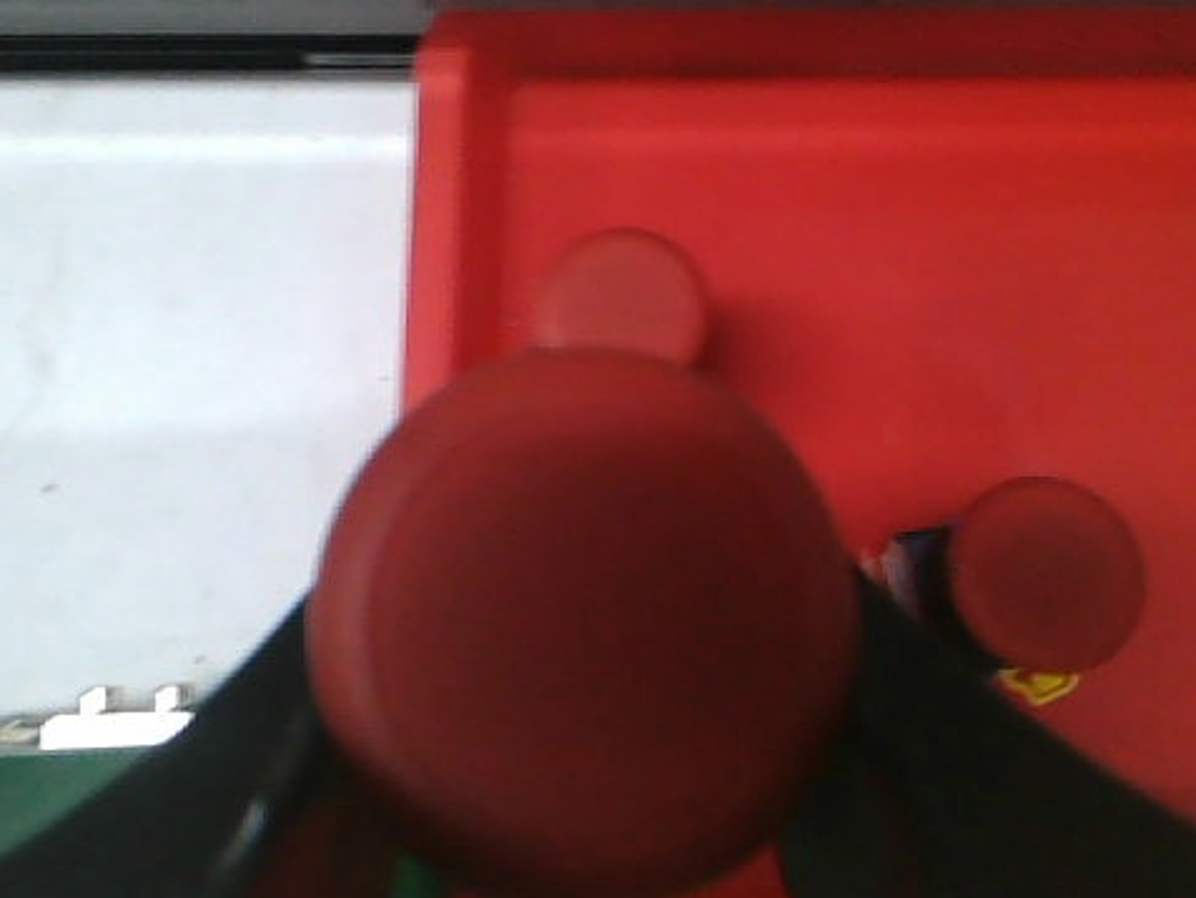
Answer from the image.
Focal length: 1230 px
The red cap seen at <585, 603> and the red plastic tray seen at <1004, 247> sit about 29.3 centimetres from each other.
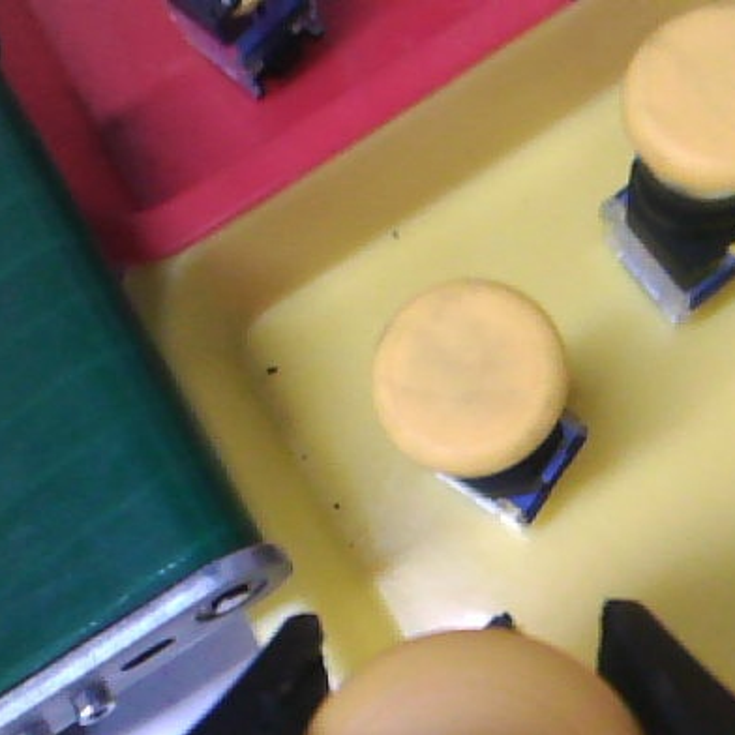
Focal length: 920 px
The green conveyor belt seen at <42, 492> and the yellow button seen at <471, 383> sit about 9.0 centimetres from each other.
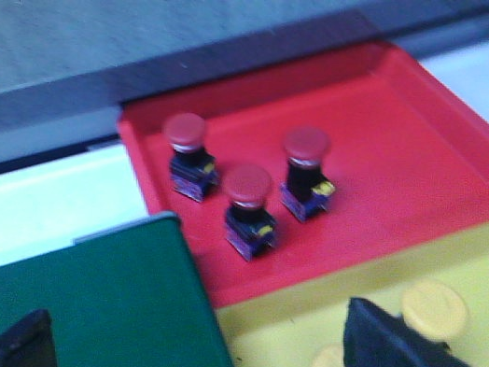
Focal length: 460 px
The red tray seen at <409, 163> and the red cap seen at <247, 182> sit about 19.9 centimetres from each other.
